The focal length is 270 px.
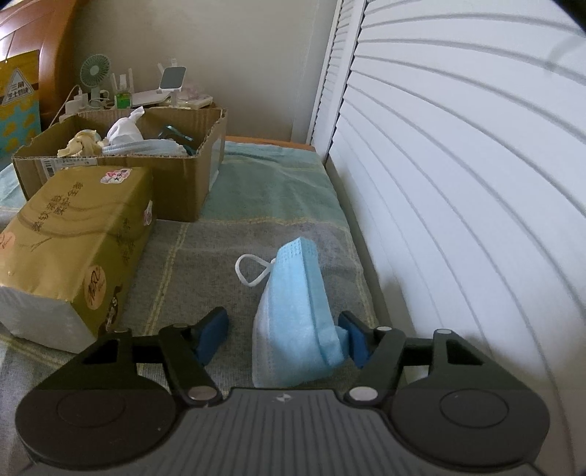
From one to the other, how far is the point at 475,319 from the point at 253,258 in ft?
0.50

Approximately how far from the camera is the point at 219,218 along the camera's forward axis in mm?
237

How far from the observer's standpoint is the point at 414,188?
0.598 feet

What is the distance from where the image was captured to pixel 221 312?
12.8 cm

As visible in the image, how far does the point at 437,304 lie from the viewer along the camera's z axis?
14.3 cm

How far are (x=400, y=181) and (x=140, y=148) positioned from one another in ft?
0.74

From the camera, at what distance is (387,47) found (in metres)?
0.22

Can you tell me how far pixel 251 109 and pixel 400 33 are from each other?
0.74 metres

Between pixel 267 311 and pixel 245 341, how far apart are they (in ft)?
0.13

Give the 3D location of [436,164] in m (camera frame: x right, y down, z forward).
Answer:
(0.100, -0.058, 0.154)

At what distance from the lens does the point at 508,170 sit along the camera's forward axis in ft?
0.30

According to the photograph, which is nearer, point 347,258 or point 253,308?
point 253,308

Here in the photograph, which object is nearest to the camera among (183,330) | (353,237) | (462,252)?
(183,330)

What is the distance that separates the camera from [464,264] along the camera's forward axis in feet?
0.41

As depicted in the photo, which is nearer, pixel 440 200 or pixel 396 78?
pixel 440 200

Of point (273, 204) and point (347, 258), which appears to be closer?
point (347, 258)

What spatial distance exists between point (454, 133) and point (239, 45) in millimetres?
834

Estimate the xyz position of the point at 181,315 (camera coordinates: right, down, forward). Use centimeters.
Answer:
(-6.6, 4.0, 16.2)

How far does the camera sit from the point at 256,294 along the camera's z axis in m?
0.18

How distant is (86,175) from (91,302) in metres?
0.11

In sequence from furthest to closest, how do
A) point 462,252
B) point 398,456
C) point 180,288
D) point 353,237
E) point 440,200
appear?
1. point 353,237
2. point 180,288
3. point 440,200
4. point 462,252
5. point 398,456

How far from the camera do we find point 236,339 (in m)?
0.15

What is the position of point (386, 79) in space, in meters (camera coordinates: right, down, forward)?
(0.104, -0.177, 0.225)
